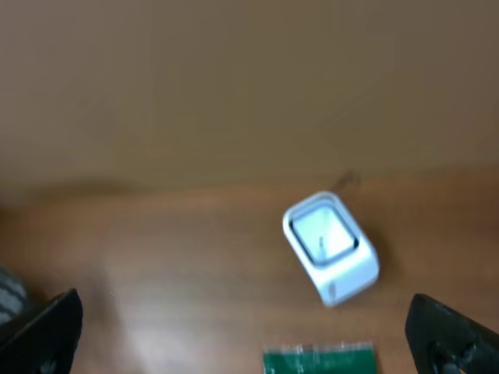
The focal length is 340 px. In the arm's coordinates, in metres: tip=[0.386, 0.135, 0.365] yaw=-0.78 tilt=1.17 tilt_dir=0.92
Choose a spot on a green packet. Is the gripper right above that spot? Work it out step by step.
Green packet: at (345, 358)
Where the gripper would land: below the picture
Offset right in the picture ≈ 0.017 m
Offset up in the picture ≈ 0.079 m
Picture right, in the arm's axes = (cos(yaw), sin(yaw)) = (cos(-0.78), sin(-0.78)) = (0.711, -0.703)
Picture up, in the arm's axes = (-sin(yaw), cos(yaw)) = (0.703, 0.711)
Move = offset right * picture right + offset up * picture up = 0.017 * (0.711, -0.703) + 0.079 * (0.703, 0.711) = (0.068, 0.044) m
New position = tip + move = (0.386, 0.135) + (0.068, 0.044) = (0.454, 0.179) m
Distance to move = sqrt(0.068^2 + 0.044^2) = 0.081 m
Lined up (within 0.02 m)? 0.081 >= 0.02, so no
